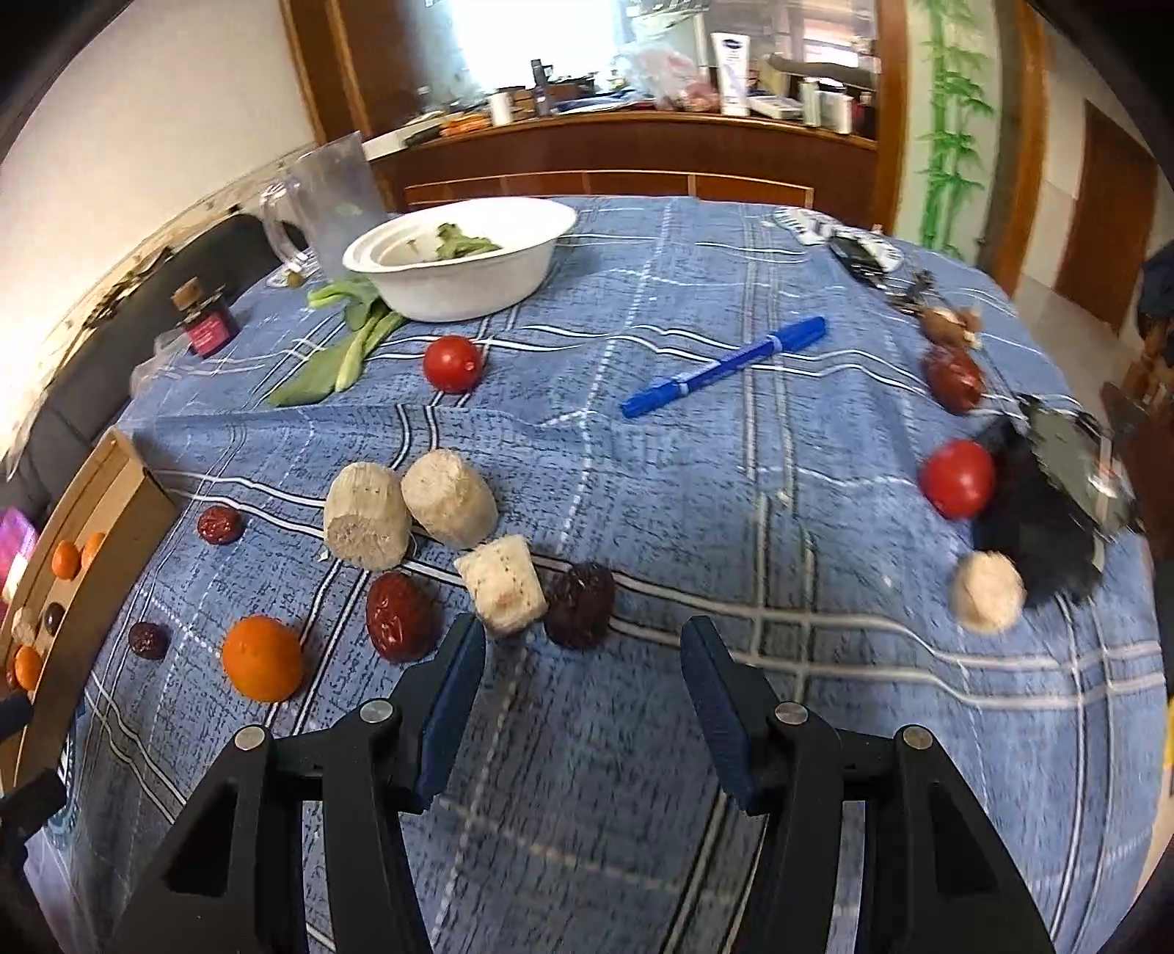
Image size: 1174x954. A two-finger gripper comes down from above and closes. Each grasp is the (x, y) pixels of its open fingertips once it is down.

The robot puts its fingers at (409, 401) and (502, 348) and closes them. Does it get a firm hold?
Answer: Yes

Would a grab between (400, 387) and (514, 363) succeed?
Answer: Yes

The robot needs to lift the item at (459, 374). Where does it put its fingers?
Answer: [[405, 380], [510, 365]]

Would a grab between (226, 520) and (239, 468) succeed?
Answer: No

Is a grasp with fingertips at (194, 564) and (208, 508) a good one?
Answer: No

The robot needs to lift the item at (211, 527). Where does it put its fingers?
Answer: [[214, 564], [238, 503]]

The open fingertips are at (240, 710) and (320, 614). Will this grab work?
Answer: Yes

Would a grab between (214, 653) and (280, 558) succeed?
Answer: No

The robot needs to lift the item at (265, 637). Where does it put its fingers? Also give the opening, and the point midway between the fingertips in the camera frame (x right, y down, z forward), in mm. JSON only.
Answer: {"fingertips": [[256, 730], [304, 605]], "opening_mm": 53, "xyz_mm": [-109, 58, 129]}

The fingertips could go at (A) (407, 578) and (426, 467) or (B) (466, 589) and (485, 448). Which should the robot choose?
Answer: A

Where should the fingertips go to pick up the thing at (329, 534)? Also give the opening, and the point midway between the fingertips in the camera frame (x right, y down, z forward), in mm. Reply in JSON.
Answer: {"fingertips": [[379, 613], [406, 451]], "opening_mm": 75, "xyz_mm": [-71, 6, 160]}

